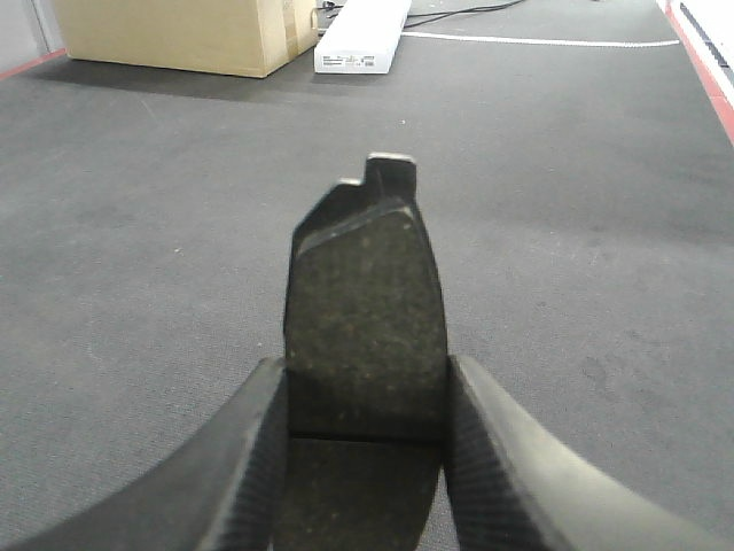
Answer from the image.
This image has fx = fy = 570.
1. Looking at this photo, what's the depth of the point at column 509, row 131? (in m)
About 0.84 meters
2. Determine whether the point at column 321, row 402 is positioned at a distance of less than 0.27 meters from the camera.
Yep
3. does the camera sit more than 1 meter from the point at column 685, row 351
Nope
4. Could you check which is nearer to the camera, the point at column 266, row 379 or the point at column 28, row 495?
The point at column 266, row 379
